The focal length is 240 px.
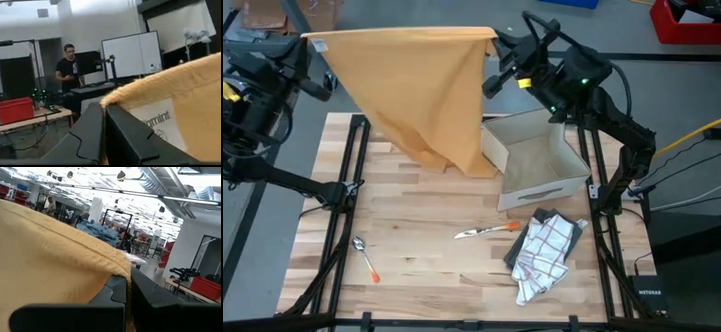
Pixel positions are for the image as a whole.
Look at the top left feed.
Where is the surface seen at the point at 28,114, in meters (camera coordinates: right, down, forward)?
(-1.130, 0.441, 3.140)

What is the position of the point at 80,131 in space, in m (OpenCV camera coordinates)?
(-0.009, 0.015, 0.072)

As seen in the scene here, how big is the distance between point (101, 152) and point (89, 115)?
0.79 inches

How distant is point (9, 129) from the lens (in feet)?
9.56

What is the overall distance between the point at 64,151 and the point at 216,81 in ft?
0.30

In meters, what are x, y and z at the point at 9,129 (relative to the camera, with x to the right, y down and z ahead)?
(-1.301, 0.615, 2.937)

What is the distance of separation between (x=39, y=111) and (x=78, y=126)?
339.4 cm

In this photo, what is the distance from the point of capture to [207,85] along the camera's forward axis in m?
0.12

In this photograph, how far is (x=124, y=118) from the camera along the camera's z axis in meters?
0.09

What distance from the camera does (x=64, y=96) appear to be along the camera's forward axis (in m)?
3.42

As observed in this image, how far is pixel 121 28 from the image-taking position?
192.30 inches

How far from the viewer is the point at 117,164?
8.5 cm

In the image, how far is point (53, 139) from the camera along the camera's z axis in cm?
344.9

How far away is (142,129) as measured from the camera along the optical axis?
76mm

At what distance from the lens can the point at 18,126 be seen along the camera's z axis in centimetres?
292.6
